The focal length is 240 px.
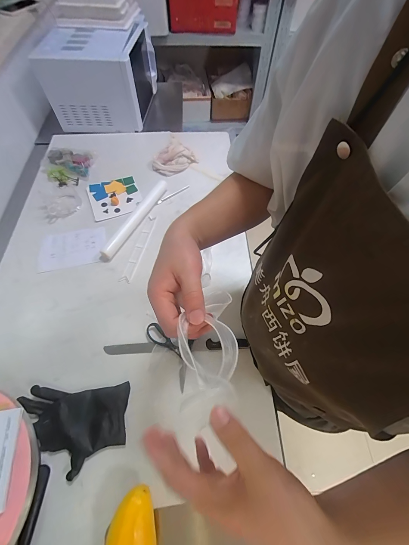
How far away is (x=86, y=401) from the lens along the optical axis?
52.3cm

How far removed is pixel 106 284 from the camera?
68.3cm

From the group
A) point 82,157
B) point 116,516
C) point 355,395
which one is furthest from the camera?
point 82,157

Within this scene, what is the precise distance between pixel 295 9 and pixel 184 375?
6.710 feet

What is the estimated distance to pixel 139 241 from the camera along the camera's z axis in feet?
2.487

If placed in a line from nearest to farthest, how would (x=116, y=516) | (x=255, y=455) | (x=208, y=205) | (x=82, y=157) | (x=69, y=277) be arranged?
(x=255, y=455), (x=208, y=205), (x=116, y=516), (x=69, y=277), (x=82, y=157)

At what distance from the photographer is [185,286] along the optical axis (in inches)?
10.62

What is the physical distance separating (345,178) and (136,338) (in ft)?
1.799

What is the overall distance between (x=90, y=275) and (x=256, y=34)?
6.251 ft

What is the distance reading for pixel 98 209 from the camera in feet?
2.676

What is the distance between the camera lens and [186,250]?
0.301m

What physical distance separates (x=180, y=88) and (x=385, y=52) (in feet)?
4.763

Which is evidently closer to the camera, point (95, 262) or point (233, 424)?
point (233, 424)

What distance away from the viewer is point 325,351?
0.843 ft

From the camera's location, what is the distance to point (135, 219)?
79.3 cm

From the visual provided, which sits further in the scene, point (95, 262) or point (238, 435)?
point (95, 262)

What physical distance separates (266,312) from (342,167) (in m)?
0.204

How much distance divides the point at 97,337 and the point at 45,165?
2.344 ft

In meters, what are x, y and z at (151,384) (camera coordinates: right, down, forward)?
(-0.120, 0.253, 0.553)

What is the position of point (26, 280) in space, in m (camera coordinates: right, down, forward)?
(-0.497, 0.023, 0.679)

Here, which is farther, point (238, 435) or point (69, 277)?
point (69, 277)

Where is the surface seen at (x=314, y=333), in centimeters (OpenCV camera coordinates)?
(12.3, 6.8, 27.0)

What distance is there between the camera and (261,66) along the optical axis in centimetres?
170.4
